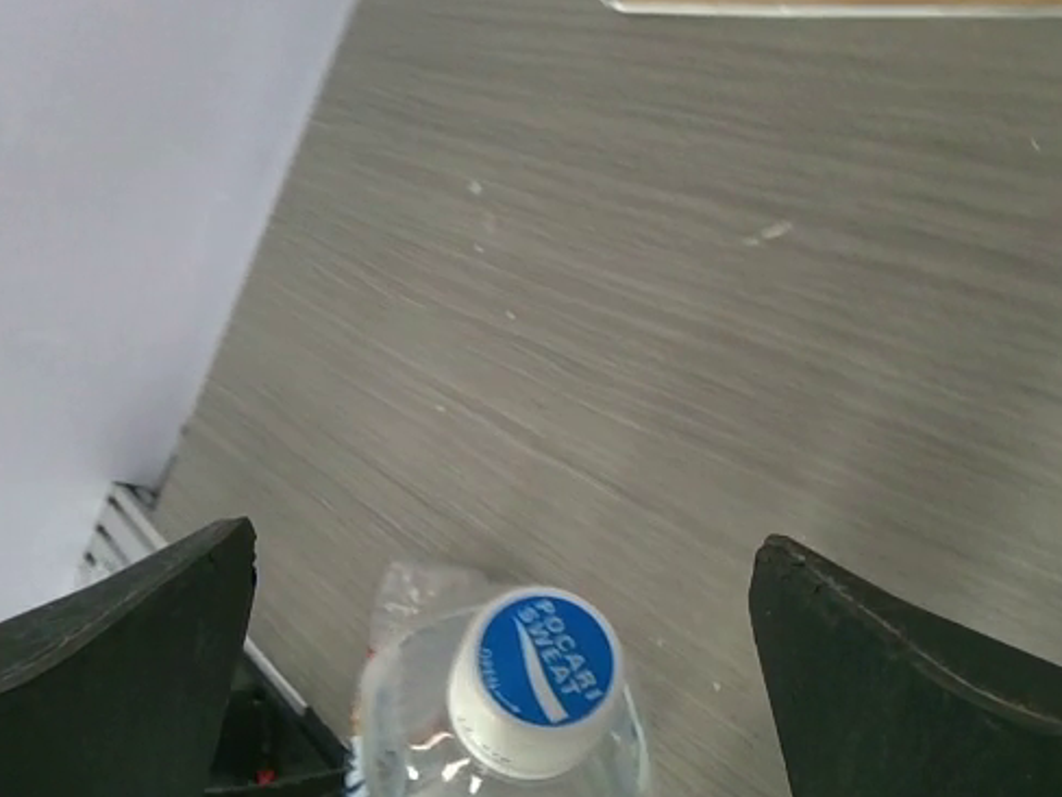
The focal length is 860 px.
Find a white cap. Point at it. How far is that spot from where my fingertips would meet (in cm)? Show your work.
Where the fingertips would meet: at (496, 551), depth ≈ 14.9 cm
White cap: at (536, 687), depth ≈ 15.0 cm
Forward = object depth − fingertip depth = 15.0 − 14.9 = 0.1 cm
Right of the fingertips ≈ 0.7 cm
Down from the fingertips ≈ 2.4 cm
Total distance = √(forward² + right² + down²) = √(0.1² + 0.7² + 2.4²) = 2.5 cm
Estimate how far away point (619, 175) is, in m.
0.47
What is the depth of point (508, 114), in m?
0.53
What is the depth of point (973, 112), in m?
0.36
